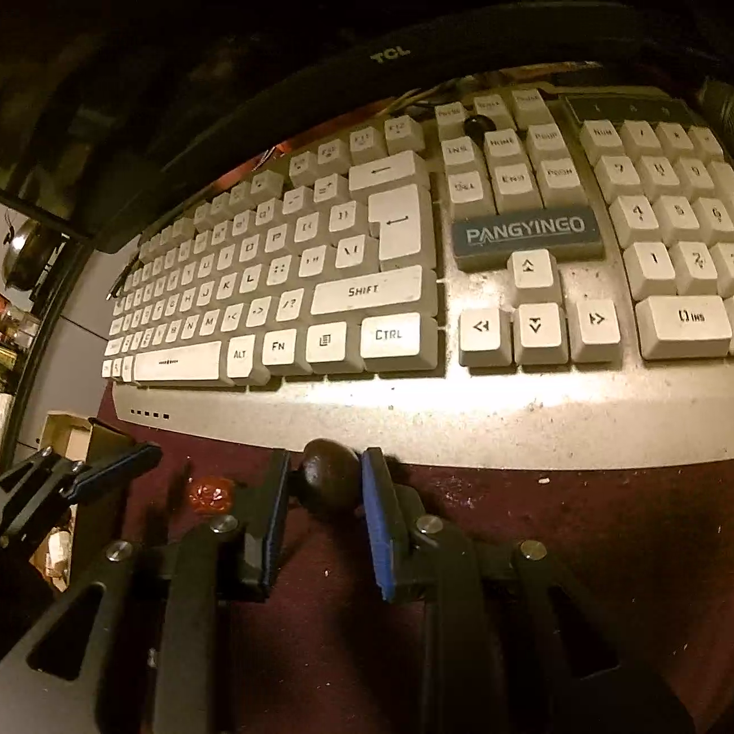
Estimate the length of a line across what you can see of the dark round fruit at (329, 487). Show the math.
Actual span ~ 2.5 cm
Edges: (329, 440), (329, 514)
Span in the image = 514 - 440 = 74 px
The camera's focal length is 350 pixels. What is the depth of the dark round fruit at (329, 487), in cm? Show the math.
Depth = focal length * actual span / span in the image = 350 * 2.5 / 74 = 11.8 cm
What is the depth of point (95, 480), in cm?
14.1
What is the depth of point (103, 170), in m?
0.198
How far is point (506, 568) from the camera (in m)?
0.062
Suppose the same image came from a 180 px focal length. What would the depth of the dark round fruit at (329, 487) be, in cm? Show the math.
Depth = focal length * actual span / span in the image = 180 * 2.5 / 74 = 6.1 cm
